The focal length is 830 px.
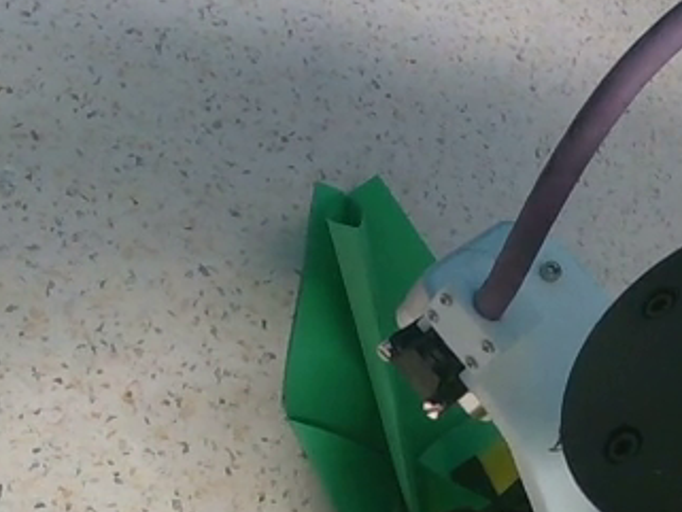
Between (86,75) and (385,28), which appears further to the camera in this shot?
(385,28)

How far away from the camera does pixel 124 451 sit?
0.857 feet

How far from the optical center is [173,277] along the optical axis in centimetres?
28.5

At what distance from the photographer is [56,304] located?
0.26 metres

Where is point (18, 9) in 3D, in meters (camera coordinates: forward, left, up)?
(0.279, 0.112, 0.085)

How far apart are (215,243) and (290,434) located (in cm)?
7.3

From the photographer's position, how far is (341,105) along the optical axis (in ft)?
1.14

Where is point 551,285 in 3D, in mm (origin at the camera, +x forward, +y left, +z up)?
(218, -55, -8)

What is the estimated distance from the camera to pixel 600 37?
0.47 metres

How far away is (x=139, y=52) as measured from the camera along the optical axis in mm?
301

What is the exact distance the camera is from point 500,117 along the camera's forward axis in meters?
0.40

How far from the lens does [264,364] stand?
29.7cm

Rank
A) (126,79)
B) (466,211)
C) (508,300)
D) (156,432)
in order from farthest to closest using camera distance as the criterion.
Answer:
(466,211) → (126,79) → (156,432) → (508,300)

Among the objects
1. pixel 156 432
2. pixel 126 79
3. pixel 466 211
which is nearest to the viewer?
pixel 156 432

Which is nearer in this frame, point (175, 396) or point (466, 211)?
point (175, 396)

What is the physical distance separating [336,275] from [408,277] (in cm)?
3.1

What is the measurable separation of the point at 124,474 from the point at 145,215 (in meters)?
0.09

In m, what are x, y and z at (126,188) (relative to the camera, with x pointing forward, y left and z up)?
(0.284, 0.074, 0.024)

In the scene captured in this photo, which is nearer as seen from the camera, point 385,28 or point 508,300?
point 508,300

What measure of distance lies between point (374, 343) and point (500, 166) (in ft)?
0.41

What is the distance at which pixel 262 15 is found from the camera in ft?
1.11

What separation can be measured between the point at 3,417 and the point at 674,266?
192mm

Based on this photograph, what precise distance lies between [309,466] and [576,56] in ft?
0.91
